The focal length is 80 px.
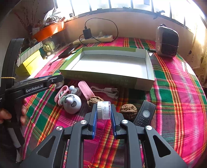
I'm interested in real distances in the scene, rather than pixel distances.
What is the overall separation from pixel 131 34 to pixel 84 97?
506 millimetres

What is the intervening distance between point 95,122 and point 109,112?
0.025 meters

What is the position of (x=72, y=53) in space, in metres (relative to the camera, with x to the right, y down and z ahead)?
(-0.153, -0.167, 0.352)

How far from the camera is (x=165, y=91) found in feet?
0.481

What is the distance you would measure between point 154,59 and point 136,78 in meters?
0.176

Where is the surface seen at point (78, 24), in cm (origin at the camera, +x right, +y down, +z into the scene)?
(-17.9, -46.2, 43.9)

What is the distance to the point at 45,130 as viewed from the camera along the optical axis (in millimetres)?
123

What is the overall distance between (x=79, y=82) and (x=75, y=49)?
318 mm

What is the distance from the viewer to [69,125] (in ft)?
0.431

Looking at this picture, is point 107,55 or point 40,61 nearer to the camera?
point 107,55

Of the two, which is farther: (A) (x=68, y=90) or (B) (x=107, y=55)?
(B) (x=107, y=55)

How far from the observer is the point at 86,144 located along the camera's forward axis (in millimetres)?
105

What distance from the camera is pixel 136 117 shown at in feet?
0.350

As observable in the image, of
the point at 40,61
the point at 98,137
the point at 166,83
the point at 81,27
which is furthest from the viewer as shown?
the point at 81,27

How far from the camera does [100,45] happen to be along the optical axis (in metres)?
0.366

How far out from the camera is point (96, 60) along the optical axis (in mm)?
263

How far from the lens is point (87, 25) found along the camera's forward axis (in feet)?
1.435

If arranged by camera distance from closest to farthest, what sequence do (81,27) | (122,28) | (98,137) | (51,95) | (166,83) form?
(98,137)
(166,83)
(51,95)
(122,28)
(81,27)

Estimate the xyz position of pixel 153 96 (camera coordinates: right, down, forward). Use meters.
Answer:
(0.109, 0.020, 0.146)

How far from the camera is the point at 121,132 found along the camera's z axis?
2.57 inches

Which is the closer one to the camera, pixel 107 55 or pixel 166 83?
pixel 166 83

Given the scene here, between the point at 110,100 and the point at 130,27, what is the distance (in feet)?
1.632

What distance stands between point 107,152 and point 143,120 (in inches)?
2.97
